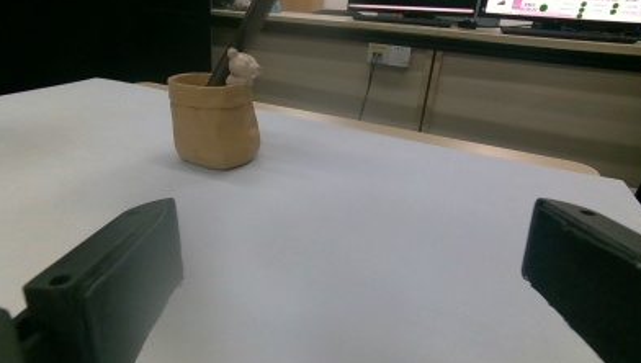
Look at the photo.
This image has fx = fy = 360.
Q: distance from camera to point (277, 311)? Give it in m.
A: Roughly 0.2 m.
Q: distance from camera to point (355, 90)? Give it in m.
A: Roughly 1.6 m.
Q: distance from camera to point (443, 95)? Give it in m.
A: Roughly 1.5 m.
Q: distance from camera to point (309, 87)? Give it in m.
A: Roughly 1.6 m.
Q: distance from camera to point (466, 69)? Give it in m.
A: Roughly 1.4 m.
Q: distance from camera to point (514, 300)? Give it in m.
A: Roughly 0.2 m.
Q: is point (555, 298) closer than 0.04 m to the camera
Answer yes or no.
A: No
